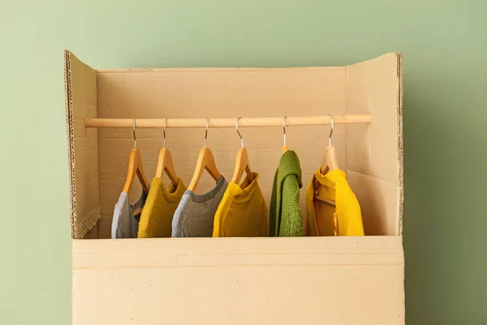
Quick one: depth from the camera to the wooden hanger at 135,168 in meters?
1.94 m
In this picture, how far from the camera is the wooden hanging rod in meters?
1.93 m
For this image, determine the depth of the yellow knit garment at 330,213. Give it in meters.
1.97 m
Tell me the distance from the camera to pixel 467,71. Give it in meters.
2.21 m
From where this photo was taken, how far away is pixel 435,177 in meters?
2.22 m
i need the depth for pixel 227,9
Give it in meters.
2.19 m
